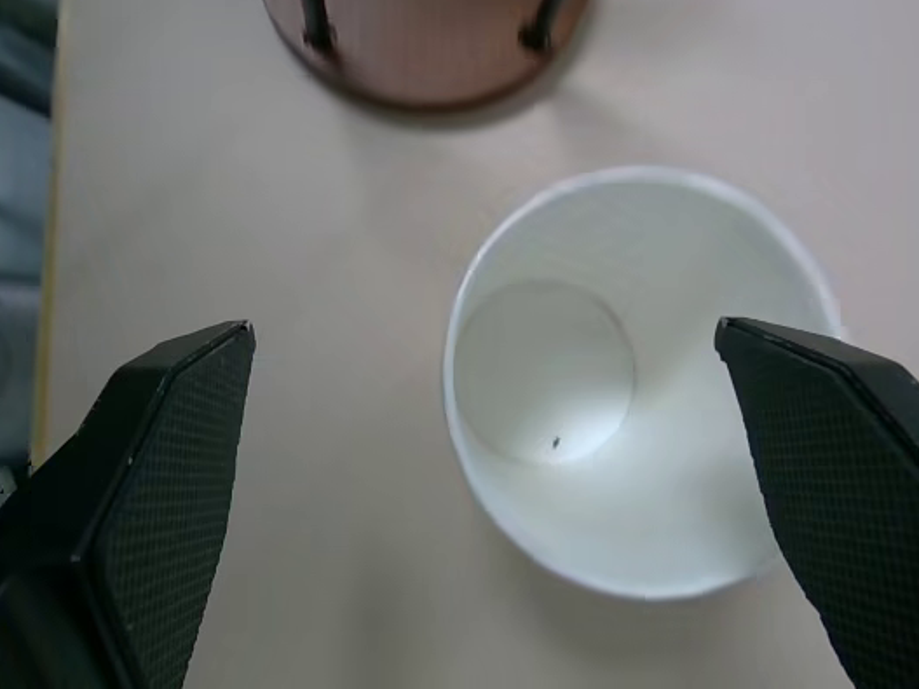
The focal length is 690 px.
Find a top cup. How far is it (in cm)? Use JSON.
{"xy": [593, 414], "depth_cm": 20.1}
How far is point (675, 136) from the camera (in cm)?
21.8
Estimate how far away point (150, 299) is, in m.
0.202
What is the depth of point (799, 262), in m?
0.126
